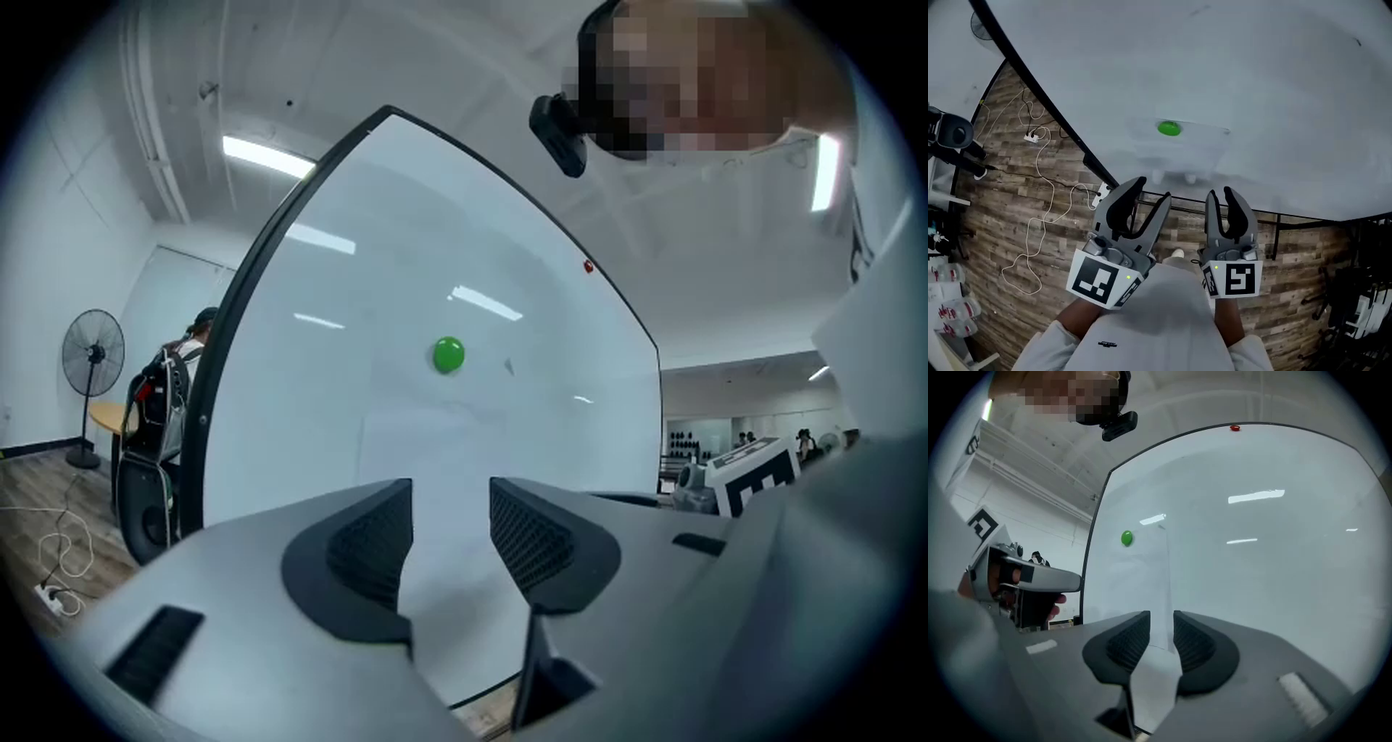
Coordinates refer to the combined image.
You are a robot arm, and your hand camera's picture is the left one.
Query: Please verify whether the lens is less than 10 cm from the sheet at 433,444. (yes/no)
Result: No.
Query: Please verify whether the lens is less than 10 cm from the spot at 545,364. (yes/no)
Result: No.
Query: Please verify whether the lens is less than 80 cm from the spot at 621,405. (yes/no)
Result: Yes.
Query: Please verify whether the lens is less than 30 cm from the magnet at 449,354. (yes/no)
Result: Yes.
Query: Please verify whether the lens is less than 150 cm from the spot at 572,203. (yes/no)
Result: Yes.
